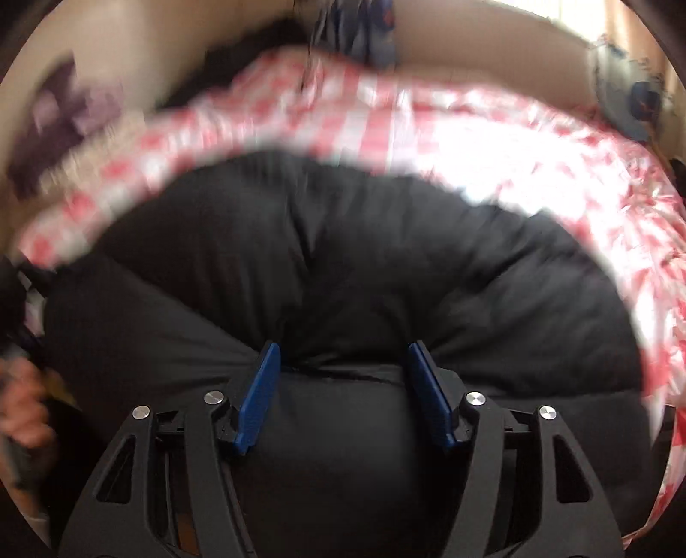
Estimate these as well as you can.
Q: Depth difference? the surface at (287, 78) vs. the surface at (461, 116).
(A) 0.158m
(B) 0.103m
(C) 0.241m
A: (B)
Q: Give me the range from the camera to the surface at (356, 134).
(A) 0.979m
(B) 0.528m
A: (B)
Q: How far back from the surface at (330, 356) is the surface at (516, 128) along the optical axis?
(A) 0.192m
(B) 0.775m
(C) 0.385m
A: (C)
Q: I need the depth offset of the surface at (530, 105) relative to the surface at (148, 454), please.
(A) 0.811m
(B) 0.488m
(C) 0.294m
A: (B)
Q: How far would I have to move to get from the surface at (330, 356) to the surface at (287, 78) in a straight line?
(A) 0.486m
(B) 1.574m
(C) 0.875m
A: (C)
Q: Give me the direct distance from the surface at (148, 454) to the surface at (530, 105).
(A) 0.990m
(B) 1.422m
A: (A)
